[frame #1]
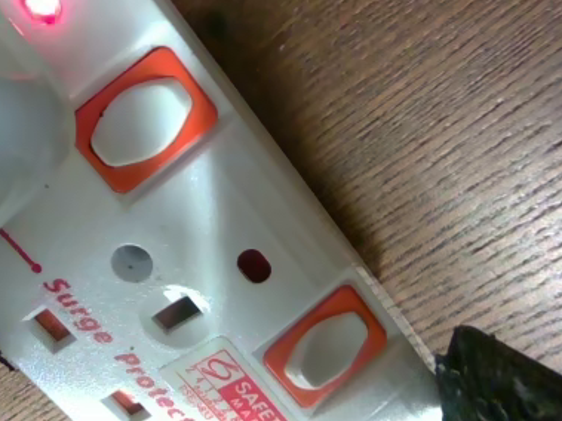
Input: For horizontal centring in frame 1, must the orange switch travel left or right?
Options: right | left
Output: right
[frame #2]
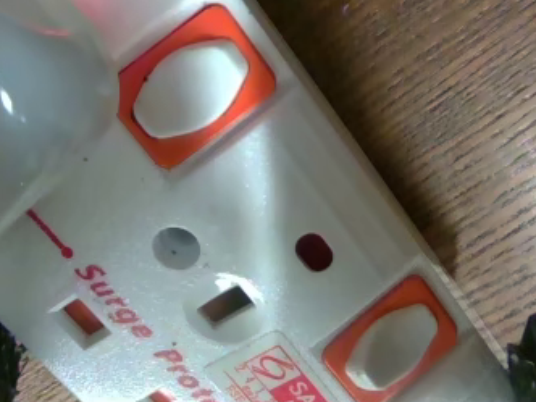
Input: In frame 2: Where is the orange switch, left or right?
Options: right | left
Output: right
